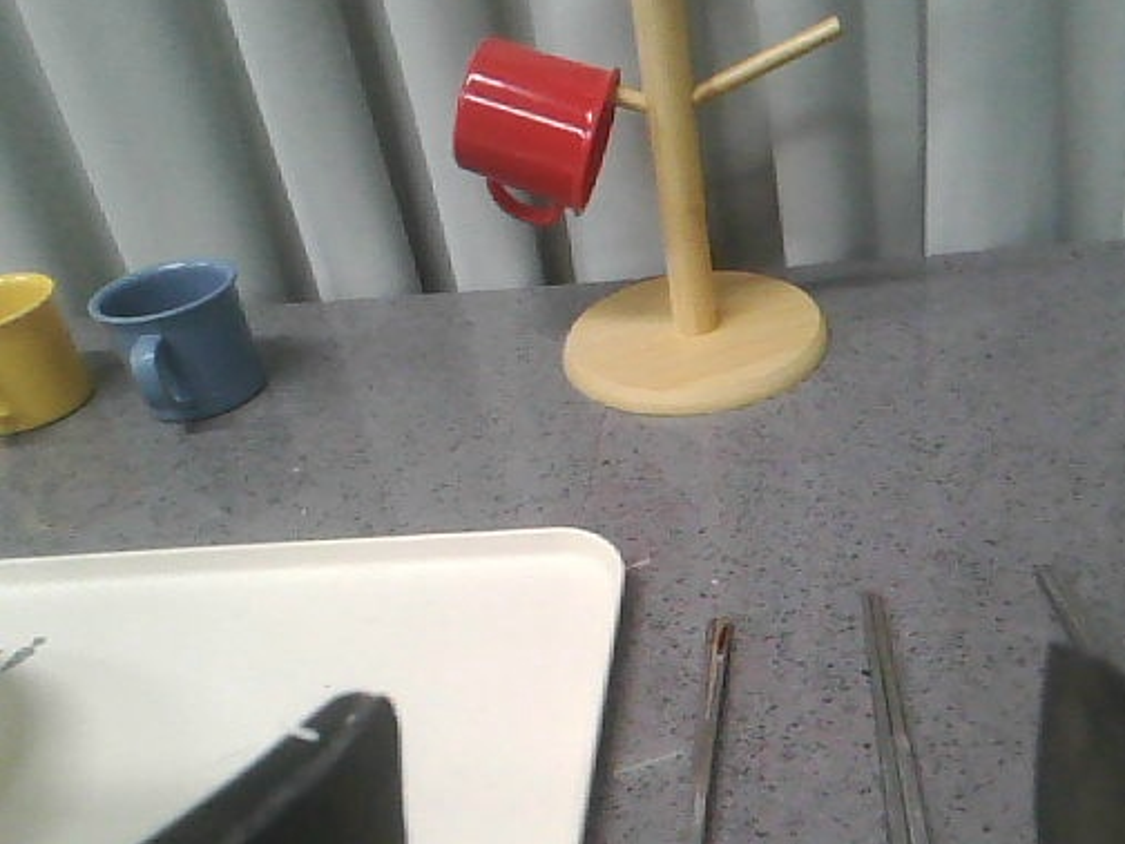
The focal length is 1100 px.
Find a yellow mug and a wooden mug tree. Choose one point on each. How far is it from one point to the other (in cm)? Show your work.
Yellow mug: at (45, 382), depth: about 61.7 cm
Wooden mug tree: at (699, 338), depth: about 60.8 cm
Difference across the image: about 36.5 cm
Depth difference = 61.7 - 60.8 = 0.9 cm
Distance = sqrt(difference across the image^2 + depth difference^2) = sqrt(36.5^2 + 0.9^2) = 36.5 cm
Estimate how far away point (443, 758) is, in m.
0.390
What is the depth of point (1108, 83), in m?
0.648
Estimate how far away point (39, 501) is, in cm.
55.8
